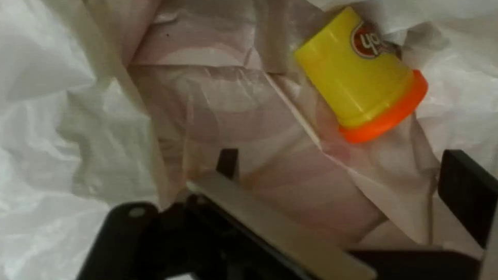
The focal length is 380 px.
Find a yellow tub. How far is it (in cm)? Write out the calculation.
Location: (358, 71)
Endpoints: (318, 31), (398, 124)
Span in pixels = √((398 − 318)² + (124 − 31)²) = 123 px
Real span ≈ 5.7 cm
Distance = focal length × real span / span in pixels = 380 × 5.7 / 123 = 17.6 cm
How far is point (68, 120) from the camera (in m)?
0.141
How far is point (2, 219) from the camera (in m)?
0.149
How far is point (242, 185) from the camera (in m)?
0.254
